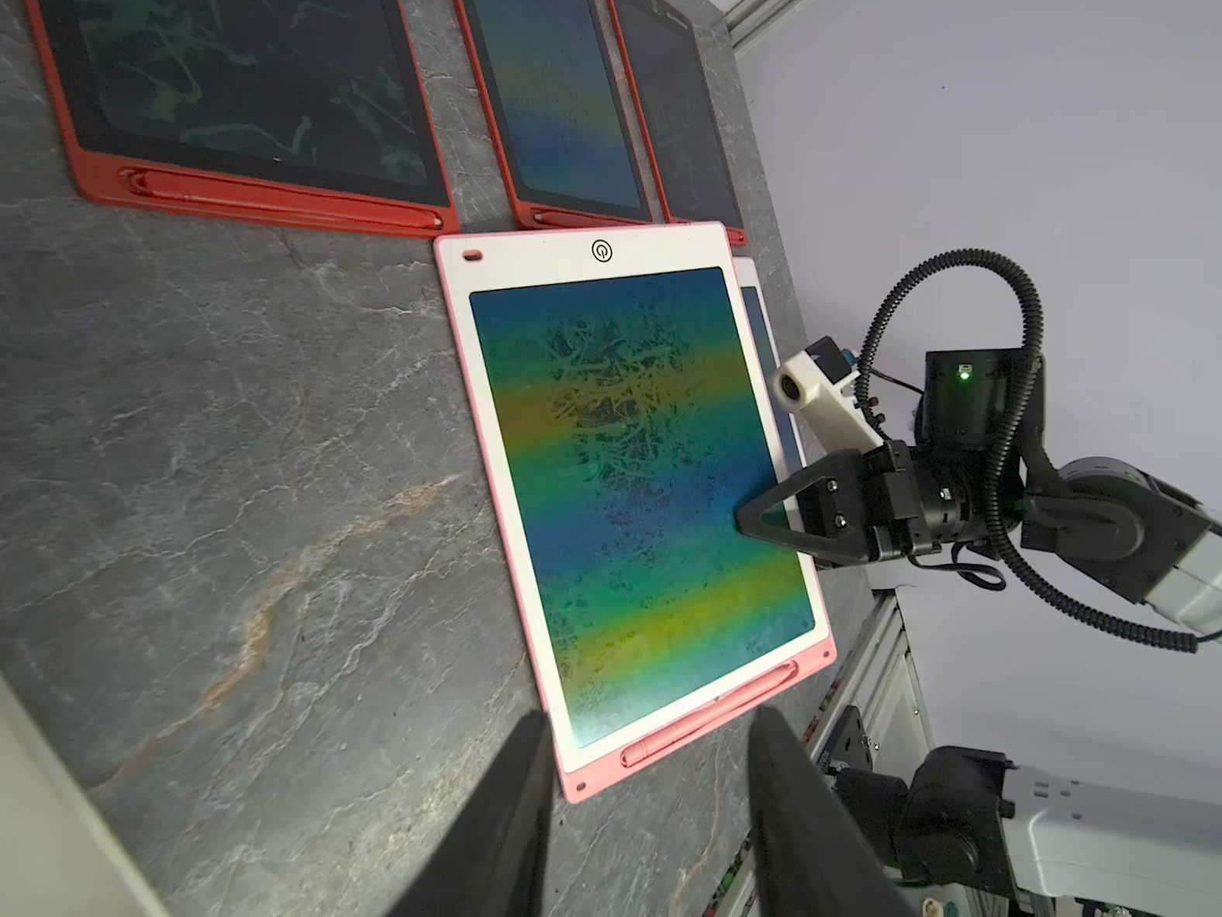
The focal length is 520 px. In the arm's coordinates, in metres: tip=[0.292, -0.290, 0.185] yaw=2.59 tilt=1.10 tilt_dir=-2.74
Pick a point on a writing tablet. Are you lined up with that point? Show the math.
Writing tablet: at (242, 104)
Spot straight below the gripper: (312, 695)
Offset right in the picture: about -0.071 m
Offset up in the picture: about 0.210 m
Picture right, in the arm's axes = (cos(yaw), sin(yaw)) = (cos(2.59), sin(2.59)) = (-0.852, 0.524)
Picture up, in the arm's axes = (-sin(yaw), cos(yaw)) = (-0.524, -0.852)
Move = offset right * picture right + offset up * picture up = -0.071 * (-0.852, 0.524) + 0.210 * (-0.524, -0.852) = (-0.050, -0.216) m
New position = tip + move = (0.292, -0.290) + (-0.050, -0.216) = (0.242, -0.506) m
Distance to move = sqrt((-0.050)^2 + (-0.216)^2) = 0.222 m
Lined up (within 0.02 m)? 0.222 >= 0.02, so no
